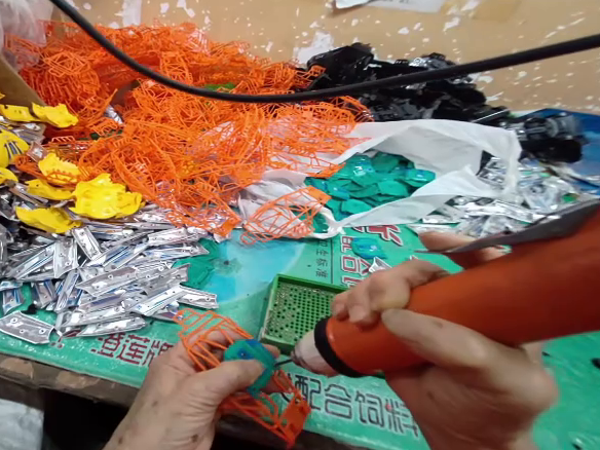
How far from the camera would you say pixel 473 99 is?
0.749m

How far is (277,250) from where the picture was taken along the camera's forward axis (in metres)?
0.435

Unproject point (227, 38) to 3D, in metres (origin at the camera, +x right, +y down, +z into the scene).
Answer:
(-0.168, -0.592, 0.711)

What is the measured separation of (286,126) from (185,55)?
1.081 feet

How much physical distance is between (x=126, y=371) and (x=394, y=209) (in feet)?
1.368

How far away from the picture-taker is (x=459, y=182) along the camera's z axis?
53.3cm

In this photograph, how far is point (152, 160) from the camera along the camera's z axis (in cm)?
41.9

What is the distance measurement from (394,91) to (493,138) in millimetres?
293

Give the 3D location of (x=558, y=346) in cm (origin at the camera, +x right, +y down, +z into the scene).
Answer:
(24.7, 16.0, 43.9)

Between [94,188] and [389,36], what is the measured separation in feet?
2.522

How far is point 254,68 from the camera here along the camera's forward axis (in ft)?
2.178

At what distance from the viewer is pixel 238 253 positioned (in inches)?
16.24

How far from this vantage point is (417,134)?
0.564 meters

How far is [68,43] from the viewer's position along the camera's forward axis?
48.9cm

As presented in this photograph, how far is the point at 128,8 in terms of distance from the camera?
63.4 cm

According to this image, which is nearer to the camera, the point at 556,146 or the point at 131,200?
the point at 131,200

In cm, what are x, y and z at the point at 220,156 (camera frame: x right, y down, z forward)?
(-11.3, -13.1, 44.9)

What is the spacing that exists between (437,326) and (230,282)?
25.7cm

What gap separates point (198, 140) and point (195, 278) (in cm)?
27.5
